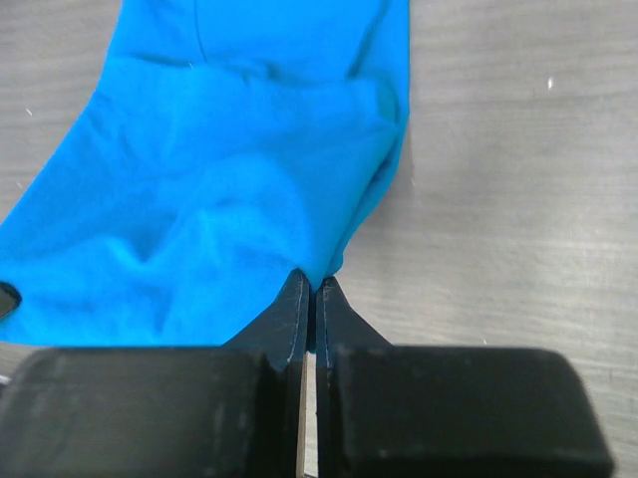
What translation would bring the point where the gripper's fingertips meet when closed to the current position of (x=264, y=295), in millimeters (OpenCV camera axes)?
(-20, 5, 10)

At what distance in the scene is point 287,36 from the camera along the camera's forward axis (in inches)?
9.93

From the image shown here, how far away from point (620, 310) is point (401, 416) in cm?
24.6

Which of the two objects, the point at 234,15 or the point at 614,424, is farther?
the point at 234,15

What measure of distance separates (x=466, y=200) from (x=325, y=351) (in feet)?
0.611

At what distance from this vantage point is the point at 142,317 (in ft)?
0.613

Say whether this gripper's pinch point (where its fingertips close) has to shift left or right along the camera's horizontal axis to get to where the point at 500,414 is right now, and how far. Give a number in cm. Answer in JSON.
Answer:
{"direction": "right", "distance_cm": 1.7}

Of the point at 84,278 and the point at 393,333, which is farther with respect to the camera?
the point at 393,333

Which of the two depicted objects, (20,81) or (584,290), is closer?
(584,290)

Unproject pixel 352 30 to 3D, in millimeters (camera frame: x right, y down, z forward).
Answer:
(20, -129, 240)

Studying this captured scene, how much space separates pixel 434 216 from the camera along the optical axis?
0.245m

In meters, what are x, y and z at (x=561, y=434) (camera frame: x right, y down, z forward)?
(0.019, 0.015, 0.030)

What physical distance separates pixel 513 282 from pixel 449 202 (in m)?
0.061

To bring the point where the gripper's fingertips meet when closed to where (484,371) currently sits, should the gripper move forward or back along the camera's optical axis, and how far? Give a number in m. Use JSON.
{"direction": "back", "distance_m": 0.116}

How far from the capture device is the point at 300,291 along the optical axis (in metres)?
0.120

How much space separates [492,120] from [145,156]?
0.228m

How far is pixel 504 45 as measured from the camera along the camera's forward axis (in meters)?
0.218

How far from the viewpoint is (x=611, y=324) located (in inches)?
8.58

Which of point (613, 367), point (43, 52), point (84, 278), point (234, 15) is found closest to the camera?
point (84, 278)

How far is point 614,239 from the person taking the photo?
0.212 metres

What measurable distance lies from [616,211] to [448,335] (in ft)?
0.386

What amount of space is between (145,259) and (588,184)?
24.0cm

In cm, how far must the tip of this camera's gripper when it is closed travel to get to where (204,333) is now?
5.9

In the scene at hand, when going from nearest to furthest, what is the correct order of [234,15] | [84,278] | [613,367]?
[84,278] < [613,367] < [234,15]

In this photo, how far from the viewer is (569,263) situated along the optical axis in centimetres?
22.1

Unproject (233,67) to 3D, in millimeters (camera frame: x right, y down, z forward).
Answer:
(-58, -115, 260)

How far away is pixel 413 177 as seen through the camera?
0.247m
